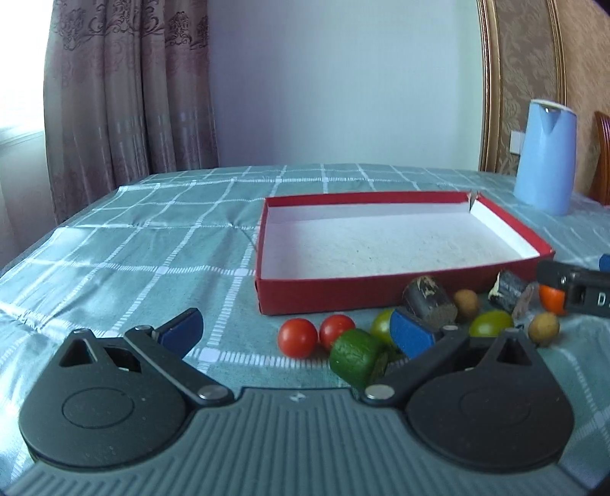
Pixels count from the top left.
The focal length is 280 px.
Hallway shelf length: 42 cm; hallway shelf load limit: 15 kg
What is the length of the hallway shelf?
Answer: 42 cm
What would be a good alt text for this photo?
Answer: A robot gripper faces a red-rimmed box and an assortment of small food-like items on a checked tablecloth.
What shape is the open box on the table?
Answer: Rectangular
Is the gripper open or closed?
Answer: Open
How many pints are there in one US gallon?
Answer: 8 pints
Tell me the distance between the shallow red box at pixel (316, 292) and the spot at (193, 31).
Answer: ~1405 millimetres
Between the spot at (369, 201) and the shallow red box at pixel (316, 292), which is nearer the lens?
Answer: The shallow red box at pixel (316, 292)
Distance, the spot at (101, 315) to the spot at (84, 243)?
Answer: ~198 millimetres
